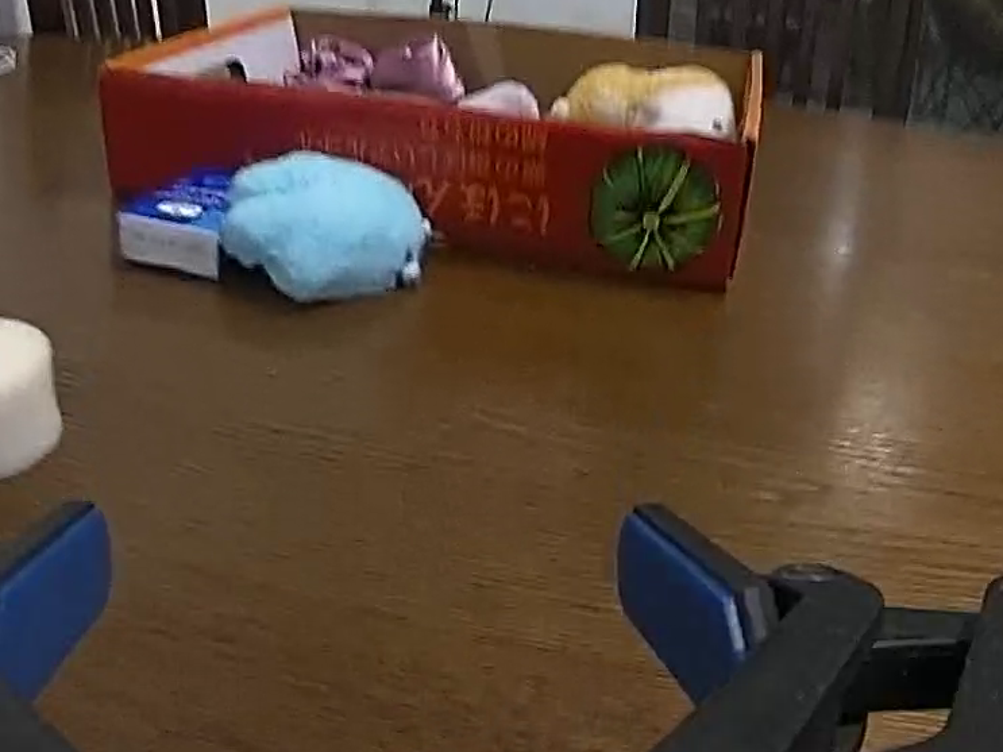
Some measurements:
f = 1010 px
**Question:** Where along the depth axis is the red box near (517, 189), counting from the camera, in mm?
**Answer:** Around 441 millimeters.

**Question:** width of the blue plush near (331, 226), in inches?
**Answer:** 3.3 inches, roughly.

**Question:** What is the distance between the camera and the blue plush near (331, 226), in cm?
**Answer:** The blue plush near (331, 226) sits about 40.6 centimeters away.

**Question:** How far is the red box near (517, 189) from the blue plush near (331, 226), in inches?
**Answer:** Just about 3.6 inches.

